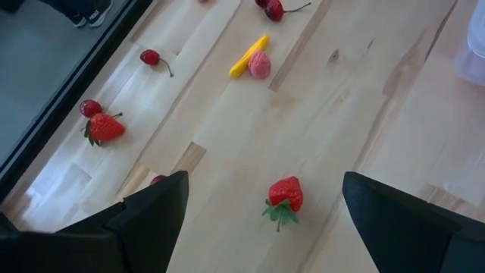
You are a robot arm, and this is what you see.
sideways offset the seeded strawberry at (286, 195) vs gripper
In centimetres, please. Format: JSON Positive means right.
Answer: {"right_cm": 2.6}
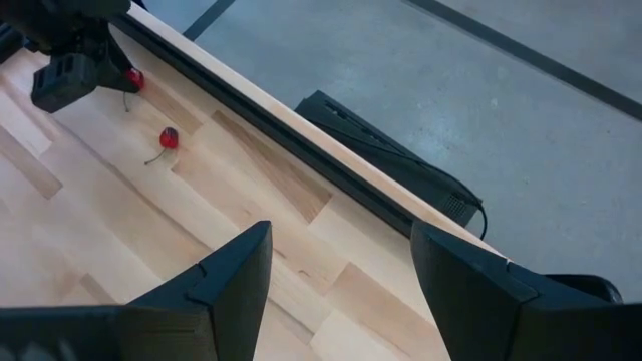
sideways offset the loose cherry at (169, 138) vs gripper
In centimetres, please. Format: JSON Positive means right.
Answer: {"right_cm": -17.9}
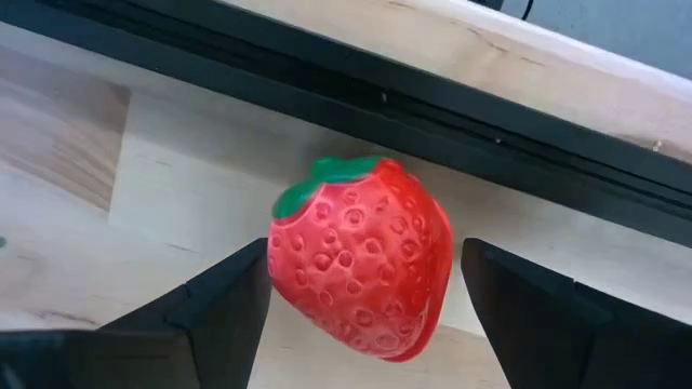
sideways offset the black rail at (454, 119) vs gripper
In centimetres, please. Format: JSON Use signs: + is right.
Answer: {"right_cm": 1.7}
